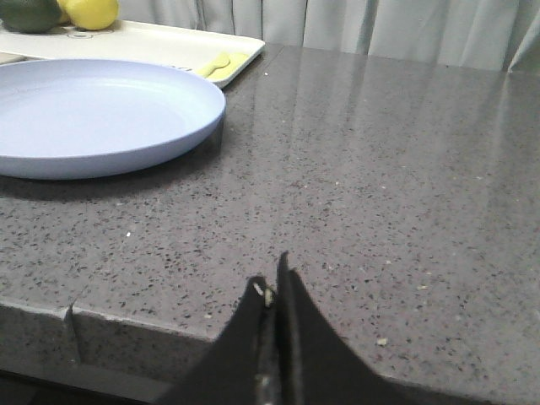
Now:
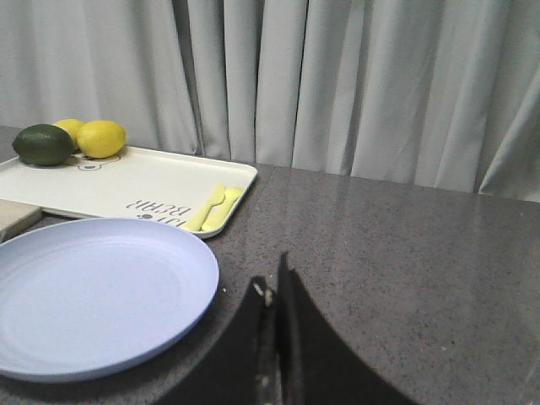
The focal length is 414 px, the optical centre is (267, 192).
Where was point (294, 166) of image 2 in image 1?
[305, 45]
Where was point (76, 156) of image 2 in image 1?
[65, 28]
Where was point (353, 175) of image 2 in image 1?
[370, 53]
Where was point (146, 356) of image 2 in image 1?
[143, 158]
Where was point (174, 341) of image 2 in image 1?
[175, 150]
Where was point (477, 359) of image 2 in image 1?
[517, 189]
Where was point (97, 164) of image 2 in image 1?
[88, 34]
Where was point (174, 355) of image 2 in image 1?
[176, 174]
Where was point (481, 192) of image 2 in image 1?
[510, 70]
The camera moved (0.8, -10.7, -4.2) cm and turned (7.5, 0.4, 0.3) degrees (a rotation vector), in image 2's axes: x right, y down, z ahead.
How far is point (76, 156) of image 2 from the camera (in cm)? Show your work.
Match in image 1: (65, 28)
Lens distortion: small
With the camera's turn undone = (65, 28) rotated by (-7.5, -0.4, -0.3) degrees = (69, 89)
Parallax in y = 89 - 156 = -67 px
Pixels from centre = 89 - 192 = -103 px
Depth = (focal length × move down - pixels from centre × move ahead) / parallax = (414 × (-10.7) - (-103) × (-4.2)) / (-67) = (-4429.8 - 432.6) / (-67) = -4862.4 / (-67) = 72.6 cm
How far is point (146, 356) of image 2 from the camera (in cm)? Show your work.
Match in image 1: (143, 158)
Lens distortion: small
With the camera's turn undone = (143, 158) rotated by (-7.5, -0.4, -0.3) degrees = (140, 213)
Parallax in y = 213 - 356 = -143 px
Pixels from centre = 213 - 192 = 21 px
Depth = (focal length × move down - pixels from centre × move ahead) / parallax = (414 × (-10.7) - 21 × (-4.2)) / (-143) = (-4429.8 - (-88.2)) / (-143) = -4341.6 / (-143) = 30.4 cm
